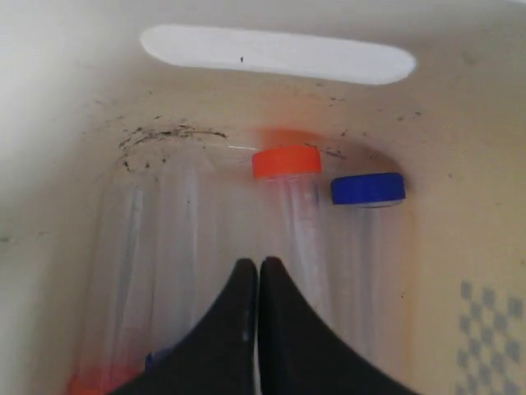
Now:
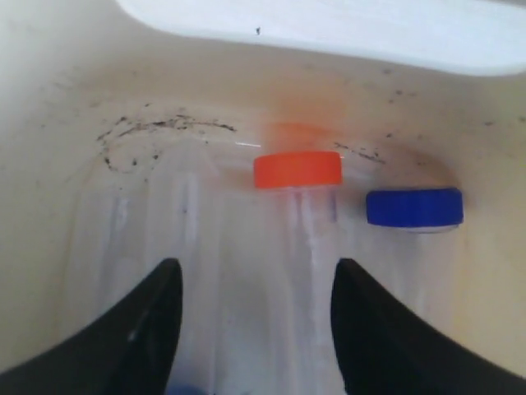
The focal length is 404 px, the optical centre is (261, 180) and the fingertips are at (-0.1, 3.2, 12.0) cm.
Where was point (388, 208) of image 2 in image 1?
[348, 190]
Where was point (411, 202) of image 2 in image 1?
[365, 183]
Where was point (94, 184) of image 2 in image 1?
[116, 183]
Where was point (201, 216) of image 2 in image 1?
[202, 206]
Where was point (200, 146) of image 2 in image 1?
[199, 151]
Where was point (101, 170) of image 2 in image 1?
[121, 172]
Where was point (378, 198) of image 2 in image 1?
[340, 183]
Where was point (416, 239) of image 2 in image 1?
[371, 213]
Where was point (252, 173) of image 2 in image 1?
[251, 167]
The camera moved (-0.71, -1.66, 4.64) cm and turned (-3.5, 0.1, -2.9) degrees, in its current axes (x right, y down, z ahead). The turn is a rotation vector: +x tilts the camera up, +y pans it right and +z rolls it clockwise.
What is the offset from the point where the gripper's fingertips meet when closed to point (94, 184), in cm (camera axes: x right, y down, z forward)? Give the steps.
Match in image 1: (116, 183)
Lens distortion: small
Corrected for the turn = (116, 183) rotated by (3.5, -0.1, 2.9) degrees = (116, 151)
Shift in y = 151 - 184 = -33 px
Pixels from centre = 151 - 180 = -29 px
Depth = (focal length * move down - pixels from centre * move ahead) / shift = (404 * (-1.66) - (-29) * 4.64) / (-33) = (-670.64 - (-134.56)) / (-33) = -536.08 / (-33) = 16.2 cm
Right of the camera = (x - centre x) * depth / focal length = (94 - 261) * 16.2 / 404 = -6.7 cm
Down from the camera = (y - centre y) * depth / focal length = (184 - 180) * 16.2 / 404 = 0.2 cm
Offset = (right, down, depth) - fingertips = (-6.7, 0.2, 16.2) - (-0.1, 3.2, 12.0) = (-6.6, -3.0, 4.2) cm
Between the fingers? no
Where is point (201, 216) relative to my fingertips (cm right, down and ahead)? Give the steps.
Match in image 1: (202, 206)
Lens distortion: small
Corrected for the turn = (202, 206) rotated by (3.5, -0.1, 2.9) degrees = (201, 178)
Shift in y = 178 - 216 = -38 px
Pixels from centre = 178 - 180 = -2 px
Depth = (focal length * move down - pixels from centre * move ahead) / shift = (404 * (-1.66) - (-2) * 4.64) / (-38) = (-670.64 - (-9.28)) / (-38) = -661.36 / (-38) = 17.4 cm
Right of the camera = (x - centre x) * depth / focal length = (201 - 261) * 17.4 / 404 = -2.6 cm
Down from the camera = (y - centre y) * depth / focal length = (216 - 180) * 17.4 / 404 = 1.6 cm
Offset = (right, down, depth) - fingertips = (-2.6, 1.6, 17.4) - (-0.1, 3.2, 12.0) = (-2.5, -1.6, 5.4) cm
Between the fingers? no
